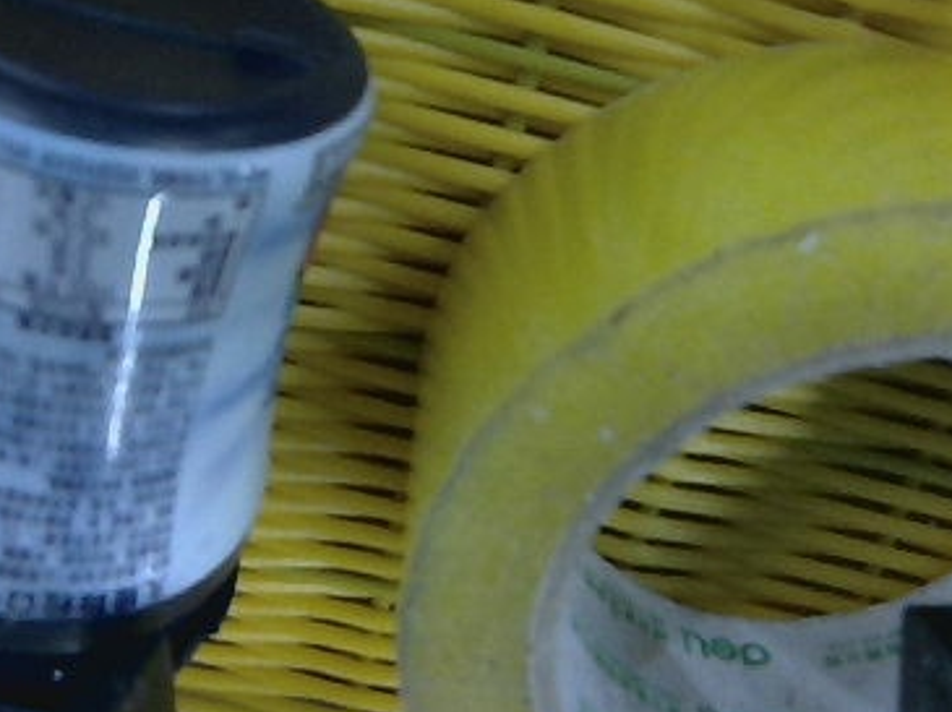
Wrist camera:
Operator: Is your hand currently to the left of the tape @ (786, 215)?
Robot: Yes
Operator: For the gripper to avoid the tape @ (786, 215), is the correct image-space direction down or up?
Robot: Down
